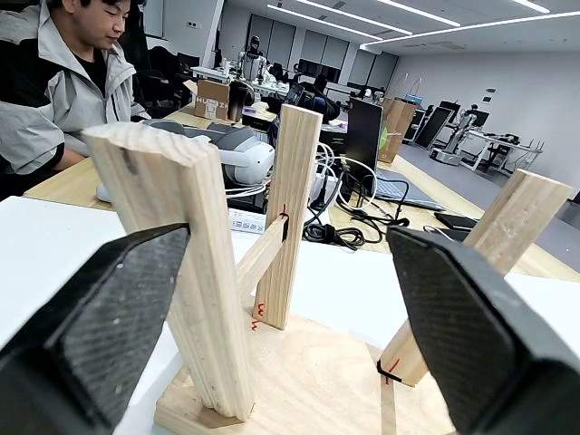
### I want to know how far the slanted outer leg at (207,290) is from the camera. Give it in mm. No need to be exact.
120

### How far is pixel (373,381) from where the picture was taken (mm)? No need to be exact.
259

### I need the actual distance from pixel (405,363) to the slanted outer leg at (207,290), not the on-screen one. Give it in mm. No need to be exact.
222

